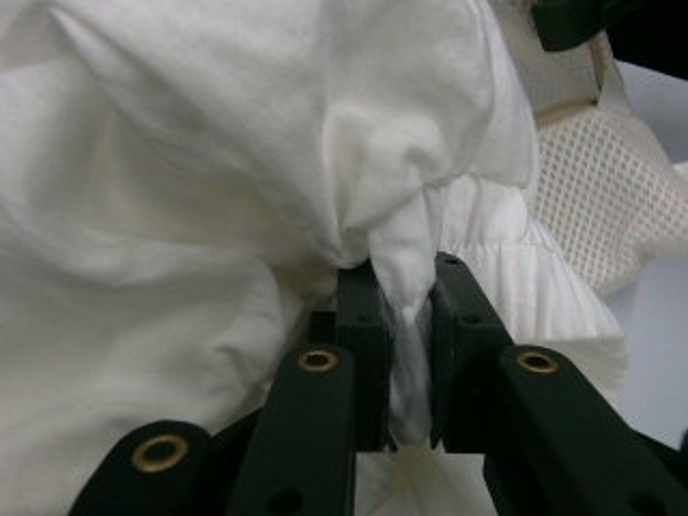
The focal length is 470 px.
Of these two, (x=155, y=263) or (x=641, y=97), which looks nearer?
(x=155, y=263)

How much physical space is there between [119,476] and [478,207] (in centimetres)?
9.9

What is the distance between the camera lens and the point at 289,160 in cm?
8.8

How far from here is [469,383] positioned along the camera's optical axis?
0.253 ft

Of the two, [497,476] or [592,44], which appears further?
[592,44]

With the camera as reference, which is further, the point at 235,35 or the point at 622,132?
the point at 622,132

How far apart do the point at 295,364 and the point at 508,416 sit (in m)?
0.03

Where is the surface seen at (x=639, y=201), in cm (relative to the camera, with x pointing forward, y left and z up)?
(18.3, -11.9, 2.3)

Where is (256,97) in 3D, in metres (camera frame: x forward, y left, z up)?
(0.083, 0.015, 0.029)

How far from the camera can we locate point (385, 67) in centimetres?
9.2

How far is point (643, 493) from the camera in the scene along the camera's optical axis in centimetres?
4.6

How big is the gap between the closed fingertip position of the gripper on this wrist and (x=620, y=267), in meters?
0.13

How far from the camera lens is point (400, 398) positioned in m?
0.09

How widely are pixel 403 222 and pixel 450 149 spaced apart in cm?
1.9

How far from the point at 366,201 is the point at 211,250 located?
3.5 centimetres

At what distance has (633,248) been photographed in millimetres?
188

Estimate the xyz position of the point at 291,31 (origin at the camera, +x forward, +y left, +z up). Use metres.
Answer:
(0.082, 0.009, 0.040)

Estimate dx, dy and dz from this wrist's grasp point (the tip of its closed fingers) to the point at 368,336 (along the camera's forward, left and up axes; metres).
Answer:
(-0.033, 0.009, -0.007)

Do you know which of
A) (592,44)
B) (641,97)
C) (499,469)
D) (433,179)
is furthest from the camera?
(641,97)

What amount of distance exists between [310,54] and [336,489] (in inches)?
2.81

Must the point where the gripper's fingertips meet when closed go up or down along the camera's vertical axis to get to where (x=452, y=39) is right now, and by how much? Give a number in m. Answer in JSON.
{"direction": "up", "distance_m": 0.049}

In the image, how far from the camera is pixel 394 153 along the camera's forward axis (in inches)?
3.61

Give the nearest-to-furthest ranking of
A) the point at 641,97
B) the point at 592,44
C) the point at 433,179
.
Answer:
the point at 433,179 < the point at 592,44 < the point at 641,97

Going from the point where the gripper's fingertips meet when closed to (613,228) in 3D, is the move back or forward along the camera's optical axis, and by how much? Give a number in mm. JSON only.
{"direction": "forward", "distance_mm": 75}

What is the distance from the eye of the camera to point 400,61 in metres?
0.09

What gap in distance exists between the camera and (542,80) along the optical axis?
0.611 feet
